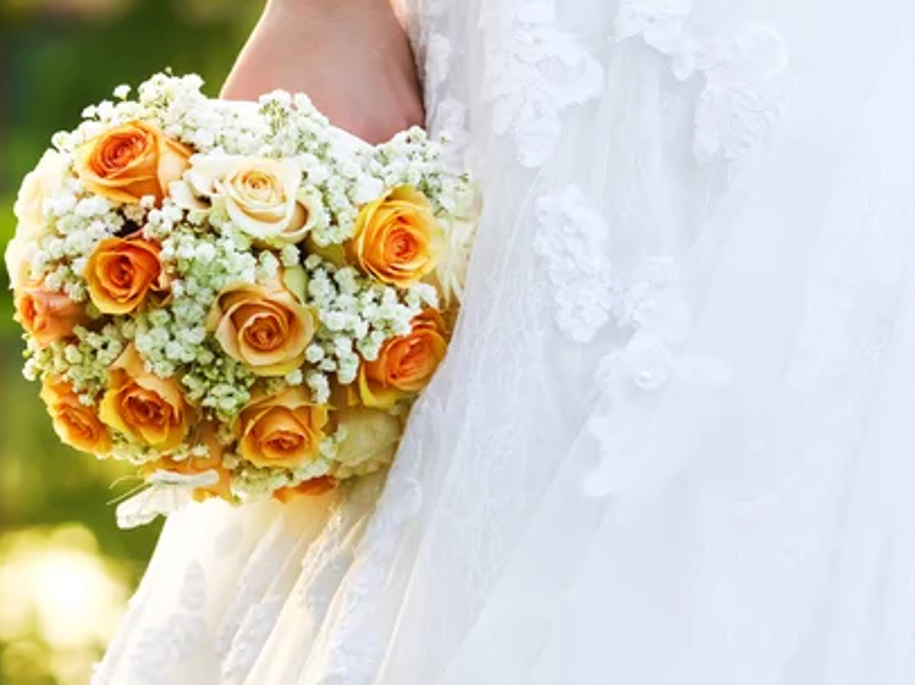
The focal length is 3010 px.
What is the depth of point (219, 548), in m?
1.54
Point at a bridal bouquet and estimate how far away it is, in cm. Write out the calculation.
Position in the image: (233, 291)
Opposite edges: (12, 282), (458, 296)
Apparent size = √((458 − 12)² + (296 − 282)²) = 446 px
Physical size ≈ 21.0 cm
Depth = focal length × physical size ÷ apparent size = 3010 × 21.0 ÷ 446 = 141.7 cm
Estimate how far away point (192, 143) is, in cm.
143.7
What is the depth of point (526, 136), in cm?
141.6
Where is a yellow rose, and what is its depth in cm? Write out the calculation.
Position in the image: (251, 194)
Opposite edges: (185, 174), (314, 217)
Apparent size = √((314 − 185)² + (217 − 174)²) = 136 px
Physical size ≈ 6.3 cm
Depth = focal length × physical size ÷ apparent size = 3010 × 6.3 ÷ 136 = 139.4 cm
